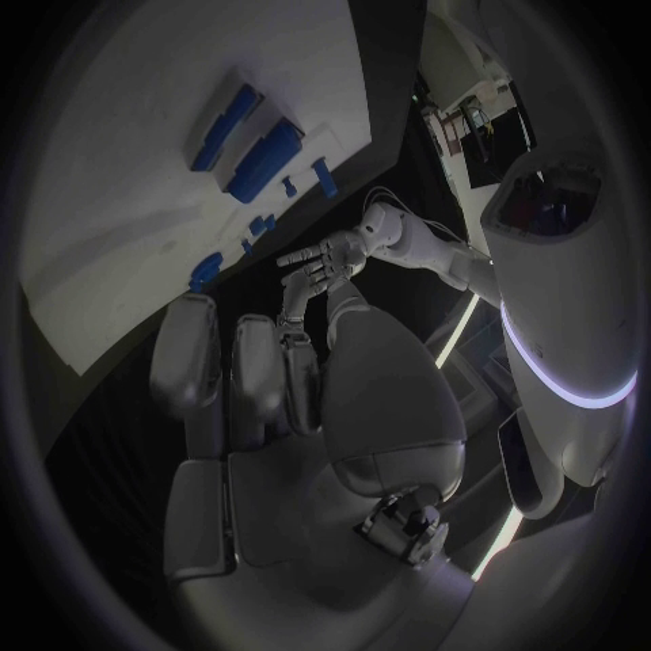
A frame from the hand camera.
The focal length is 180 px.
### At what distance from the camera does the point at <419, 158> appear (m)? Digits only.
1.047

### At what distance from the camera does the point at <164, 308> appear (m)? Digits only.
0.285

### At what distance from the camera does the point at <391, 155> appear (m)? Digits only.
0.413

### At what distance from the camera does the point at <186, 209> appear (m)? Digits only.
0.121

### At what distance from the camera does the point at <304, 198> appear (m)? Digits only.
0.352

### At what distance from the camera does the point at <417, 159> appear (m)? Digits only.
1.046

